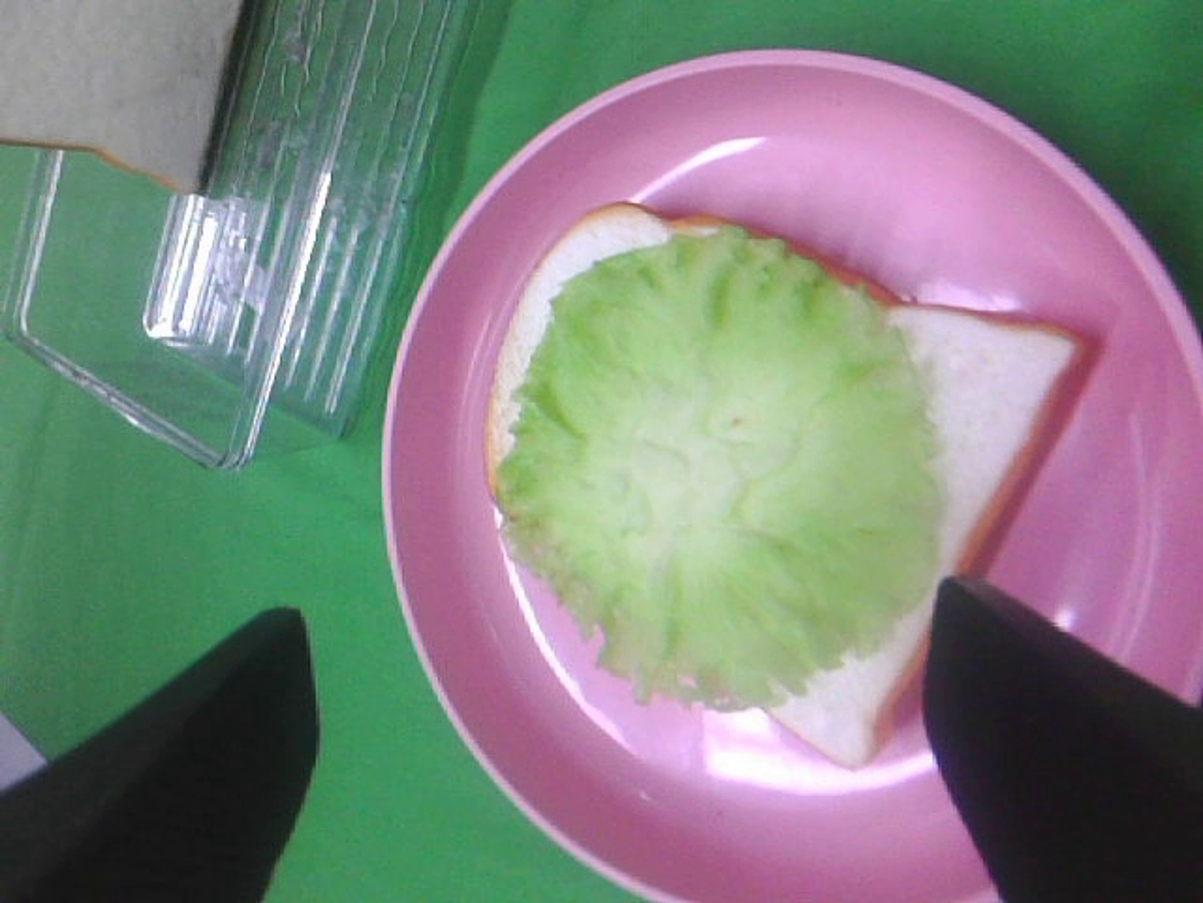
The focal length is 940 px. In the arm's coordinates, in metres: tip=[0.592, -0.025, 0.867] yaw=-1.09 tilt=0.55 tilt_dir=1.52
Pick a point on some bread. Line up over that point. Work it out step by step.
Bread: at (991, 371)
Where the gripper would land: (804, 517)
Error right in the image ≈ 0.038 m
Error up in the image ≈ 0.033 m
Image right, in the arm's axes = (cos(yaw), sin(yaw)) = (cos(-1.09), sin(-1.09)) = (0.462, -0.887)
Image up, in the arm's axes = (-sin(yaw), cos(yaw)) = (0.887, 0.462)
Move = error right × image right + error up × image up = 0.038 × (0.462, -0.887) + 0.033 × (0.887, 0.462) = (0.047, -0.018) m
New position = tip + move = (0.592, -0.025) + (0.047, -0.018) = (0.639, -0.043) m
Length of the move = √(0.047² + (-0.018)²) = 0.050 m
Lined up to begin with (within 0.02 m)? 0.050 ≥ 0.02, so no
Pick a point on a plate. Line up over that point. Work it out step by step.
Plate: at (858, 158)
Where the gripper would land: (804, 517)
Error right in the image ≈ 0.004 m
Error up in the image ≈ 0.083 m
Image right, in the arm's axes = (cos(yaw), sin(yaw)) = (cos(-1.09), sin(-1.09)) = (0.462, -0.887)
Image up, in the arm's axes = (-sin(yaw), cos(yaw)) = (0.887, 0.462)
Move = error right × image right + error up × image up = 0.004 × (0.462, -0.887) + 0.083 × (0.887, 0.462) = (0.075, 0.035) m
New position = tip + move = (0.592, -0.025) + (0.075, 0.035) = (0.667, 0.010) m
Length of the move = √(0.075² + 0.035²) = 0.083 m
Lined up to begin with (within 0.02 m)? 0.083 ≥ 0.02, so no
